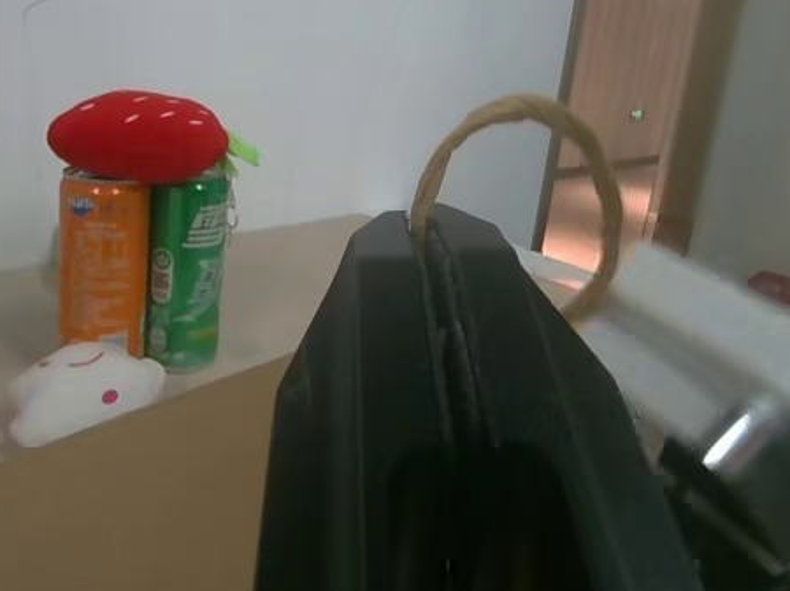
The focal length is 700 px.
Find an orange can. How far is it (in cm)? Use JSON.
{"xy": [102, 225], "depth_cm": 44.7}
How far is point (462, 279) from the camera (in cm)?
7.2
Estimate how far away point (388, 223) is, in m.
0.089
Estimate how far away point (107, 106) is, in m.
0.440
